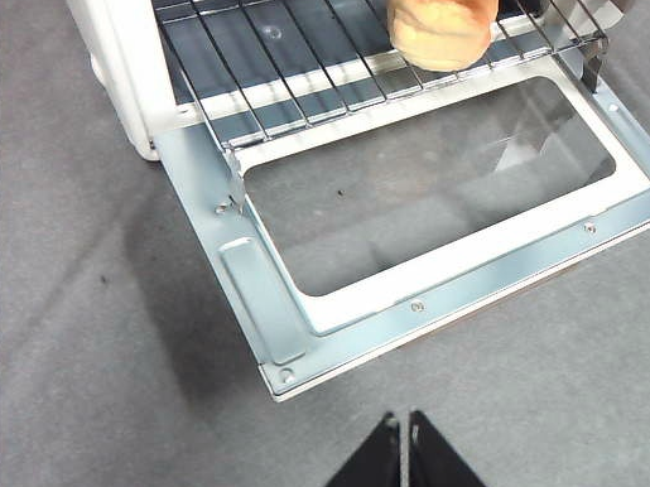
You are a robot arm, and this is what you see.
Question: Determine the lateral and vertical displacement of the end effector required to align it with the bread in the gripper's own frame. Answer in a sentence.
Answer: Shift 1.9 centimeters right and 9.8 centimeters up.

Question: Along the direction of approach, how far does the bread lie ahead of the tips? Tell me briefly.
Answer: 23.5 centimeters or so.

